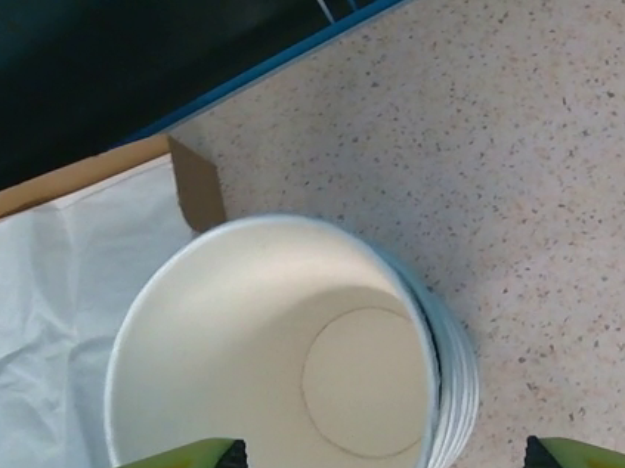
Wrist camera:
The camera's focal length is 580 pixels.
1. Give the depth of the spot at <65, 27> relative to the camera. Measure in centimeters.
roughly 35.8 centimetres
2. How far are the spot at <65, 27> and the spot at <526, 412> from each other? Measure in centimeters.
roughly 34.5 centimetres
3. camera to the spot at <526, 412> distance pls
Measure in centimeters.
roughly 30.5 centimetres
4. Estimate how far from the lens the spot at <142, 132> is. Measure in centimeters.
roughly 45.7 centimetres
